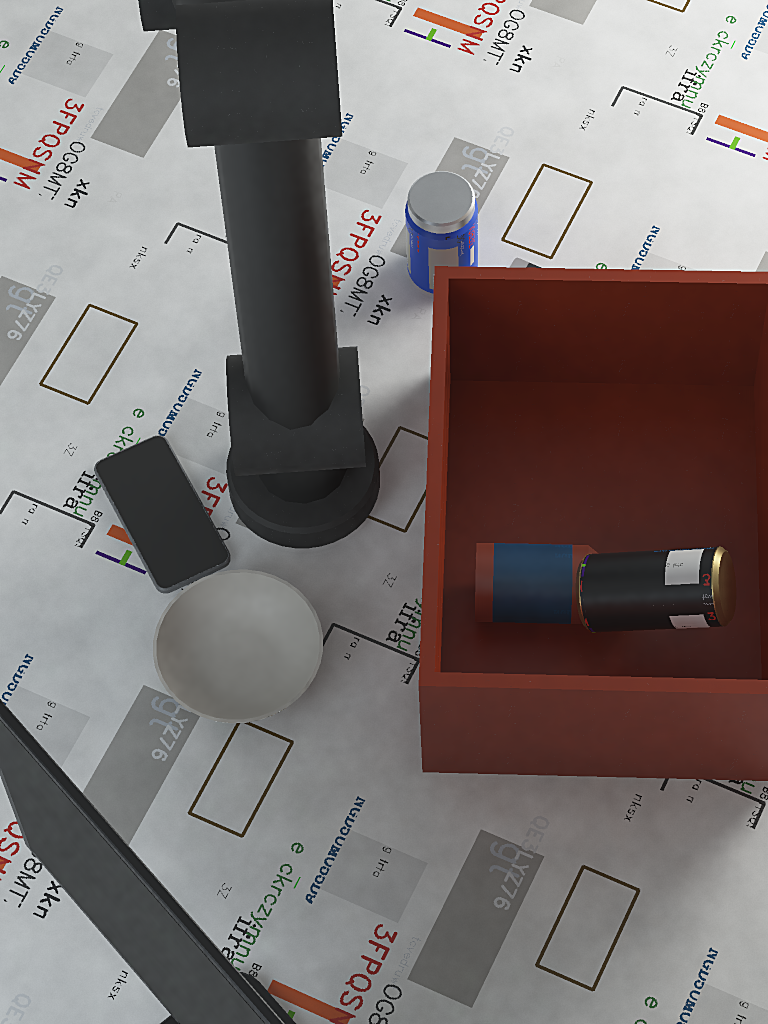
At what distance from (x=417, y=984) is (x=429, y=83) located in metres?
0.915

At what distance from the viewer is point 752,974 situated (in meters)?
2.291

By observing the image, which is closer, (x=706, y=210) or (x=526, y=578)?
(x=526, y=578)

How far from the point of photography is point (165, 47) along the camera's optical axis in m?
2.769

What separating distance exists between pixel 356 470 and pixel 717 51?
0.597 metres

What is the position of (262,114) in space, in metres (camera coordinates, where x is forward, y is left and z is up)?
(2.001, 0.086, 0.282)

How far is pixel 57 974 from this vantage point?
7.574 ft

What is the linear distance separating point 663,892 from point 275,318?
0.572 meters

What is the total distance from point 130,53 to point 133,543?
551 mm

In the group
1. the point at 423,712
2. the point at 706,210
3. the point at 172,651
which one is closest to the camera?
the point at 423,712

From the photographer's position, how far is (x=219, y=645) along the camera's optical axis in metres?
2.445

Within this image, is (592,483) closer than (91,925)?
No

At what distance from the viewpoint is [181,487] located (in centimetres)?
251.8

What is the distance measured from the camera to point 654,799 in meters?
2.368

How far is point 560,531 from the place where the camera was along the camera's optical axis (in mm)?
2491

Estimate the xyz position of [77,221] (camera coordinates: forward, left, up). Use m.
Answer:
(2.671, 0.290, 0.275)

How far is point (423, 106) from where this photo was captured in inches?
107.27

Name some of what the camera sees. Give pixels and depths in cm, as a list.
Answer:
- can (656, 589): 231.4 cm
- bowl (238, 646): 244.4 cm
